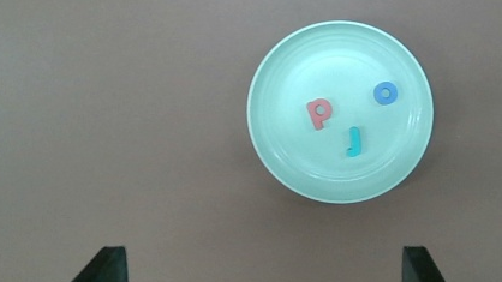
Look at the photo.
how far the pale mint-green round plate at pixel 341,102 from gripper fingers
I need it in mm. 353 mm
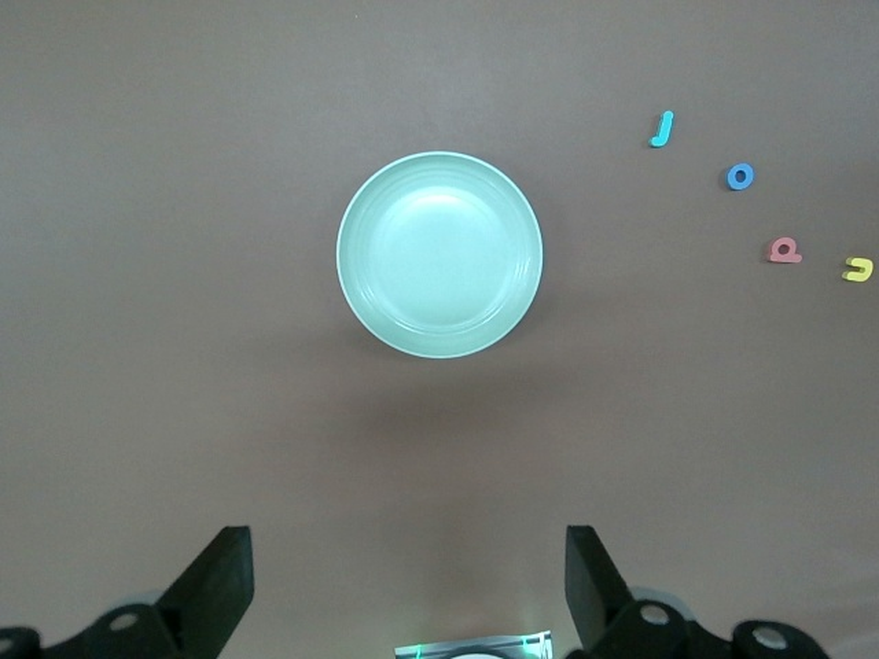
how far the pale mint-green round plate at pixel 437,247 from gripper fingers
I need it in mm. 390 mm
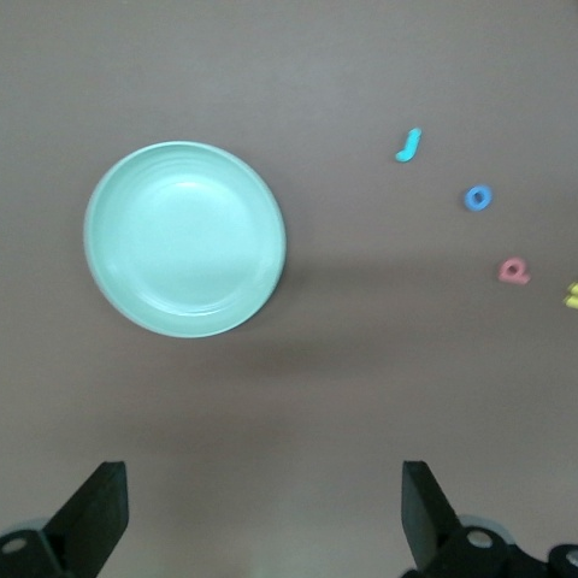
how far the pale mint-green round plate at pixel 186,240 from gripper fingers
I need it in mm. 357 mm
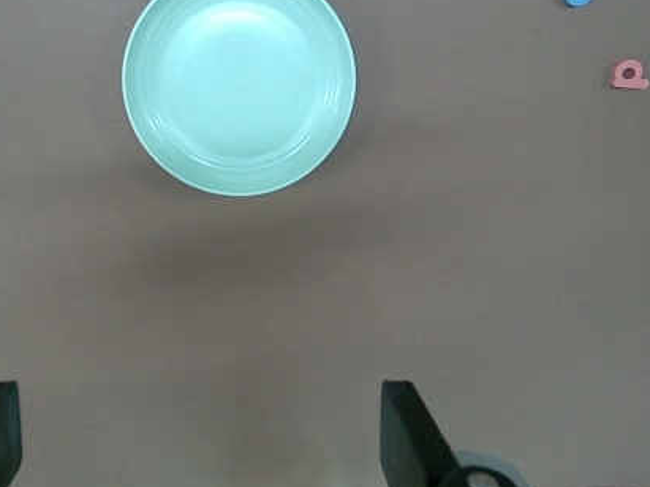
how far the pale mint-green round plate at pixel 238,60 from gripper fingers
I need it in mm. 398 mm
